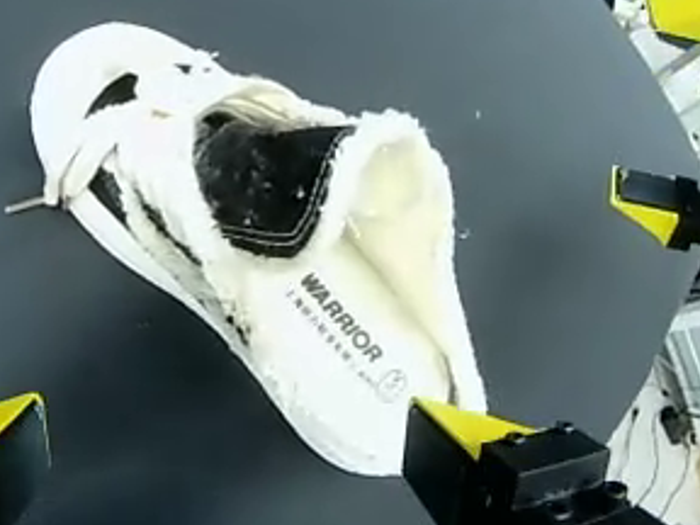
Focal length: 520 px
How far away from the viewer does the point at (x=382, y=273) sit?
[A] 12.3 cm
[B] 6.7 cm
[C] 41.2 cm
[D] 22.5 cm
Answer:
D
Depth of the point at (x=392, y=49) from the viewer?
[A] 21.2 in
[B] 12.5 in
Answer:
B
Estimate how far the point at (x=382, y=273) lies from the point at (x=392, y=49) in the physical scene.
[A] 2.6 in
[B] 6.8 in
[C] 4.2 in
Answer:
B
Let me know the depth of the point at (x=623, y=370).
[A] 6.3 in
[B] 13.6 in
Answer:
B
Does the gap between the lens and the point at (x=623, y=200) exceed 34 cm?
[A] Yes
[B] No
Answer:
B
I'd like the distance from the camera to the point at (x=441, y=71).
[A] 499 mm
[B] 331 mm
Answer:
B
